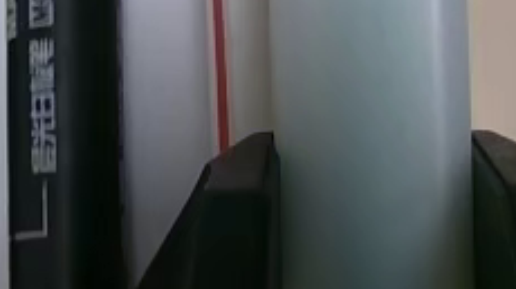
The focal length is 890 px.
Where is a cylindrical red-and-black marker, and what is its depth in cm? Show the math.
Pixel: (66, 81)
Edge pixels: (10, 155), (120, 153)
Apparent size = √((120 − 10)² + (155 − 153)²) = 110 px
Actual size ≈ 1.6 cm
Depth = focal length × actual size / apparent size = 890 × 1.6 / 110 = 12.9 cm
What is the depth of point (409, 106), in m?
0.108
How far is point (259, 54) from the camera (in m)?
0.145
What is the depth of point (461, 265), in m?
0.108
